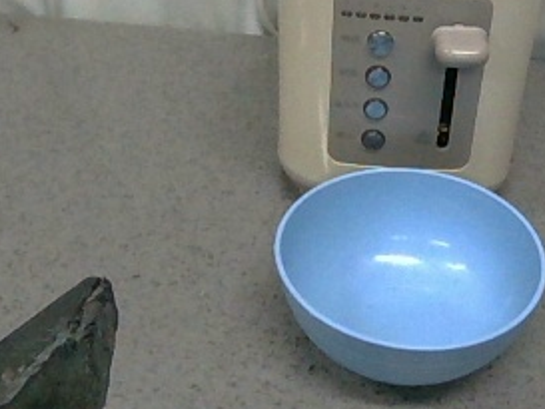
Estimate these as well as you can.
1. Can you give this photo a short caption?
Kitchen items on a speckled counter
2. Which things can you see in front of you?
I can see a blue bowl, a cream toaster and a dark gripper finger on a speckled grey countertop.
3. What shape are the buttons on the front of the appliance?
Round
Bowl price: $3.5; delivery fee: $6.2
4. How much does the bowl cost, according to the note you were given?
The bowl costs $3.5.
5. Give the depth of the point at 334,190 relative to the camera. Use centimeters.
The scene depth at the point at 334,190 is 44.2 cm.
